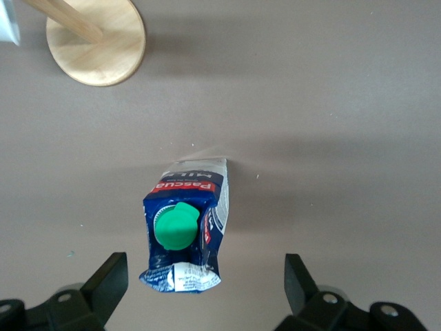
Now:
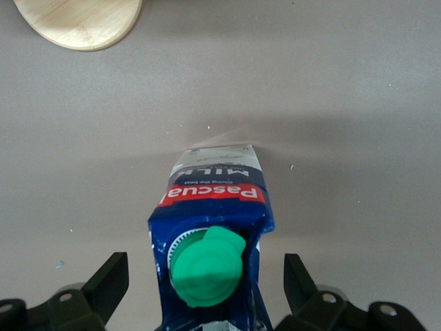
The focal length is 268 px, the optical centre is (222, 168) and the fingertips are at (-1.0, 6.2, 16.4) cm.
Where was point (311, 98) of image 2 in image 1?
[271, 124]
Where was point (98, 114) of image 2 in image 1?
[107, 133]
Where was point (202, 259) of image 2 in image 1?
[173, 221]
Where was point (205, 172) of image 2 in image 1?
[182, 175]
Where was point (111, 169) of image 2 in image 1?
[116, 176]
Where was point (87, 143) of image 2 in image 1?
[97, 155]
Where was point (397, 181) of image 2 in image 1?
[342, 189]
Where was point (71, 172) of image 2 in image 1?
[84, 177]
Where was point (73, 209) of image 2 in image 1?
[84, 208]
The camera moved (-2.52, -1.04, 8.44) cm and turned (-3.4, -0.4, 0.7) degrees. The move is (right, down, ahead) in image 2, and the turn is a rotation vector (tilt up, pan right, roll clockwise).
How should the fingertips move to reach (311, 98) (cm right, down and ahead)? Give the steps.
Same point in image 1: (271, 124)
Lens distortion: small
Corrected for the turn = (271, 124) rotated by (3.4, 0.4, -0.7) degrees = (273, 107)
Shift in x = 273 − 311 = -38 px
Pixels from centre = 273 − 222 = 51 px
Depth = (focal length × move right − pixels from centre × move ahead) / shift = (268 × (-2.52) − 51 × 8.44) / (-38) = (-675.36 − 430.44) / (-38) = -1105.8 / (-38) = 29.1 cm
Right of the camera = (x − centre x) × depth / focal length = (311 − 222) × 29.1 / 268 = 9.7 cm
Down from the camera = (y − centre y) × depth / focal length = (98 − 168) × 29.1 / 268 = -7.6 cm
From the fingertips = (right, down, depth) − fingertips = (9.7, -7.6, 29.1) − (-1.0, 6.2, 16.4) = (10.7, -13.8, 12.7) cm
If I closed now, would that point be between the fingertips? no
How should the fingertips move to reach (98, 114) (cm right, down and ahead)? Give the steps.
Same point in image 1: (107, 133)
Lens distortion: small
Corrected for the turn = (107, 133) rotated by (3.4, 0.4, -0.7) degrees = (108, 118)
Shift in x = 108 − 98 = 10 px
Pixels from centre = 108 − 222 = -114 px
Depth = (focal length × move right − pixels from centre × move ahead) / shift = (268 × (-2.52) − (-114) × 8.44) / 10 = (-675.36 − (-962.16)) / 10 = 286.8 / 10 = 28.7 cm
Right of the camera ≈ -13.4 cm
Down from the camera ≈ -5.9 cm
From the fingertips = (right, down, depth) − fingertips = (-13.4, -5.9, 28.7) − (-1.0, 6.2, 16.4) = (-12.4, -12.1, 12.3) cm
If I closed now, would that point be between the fingertips? no
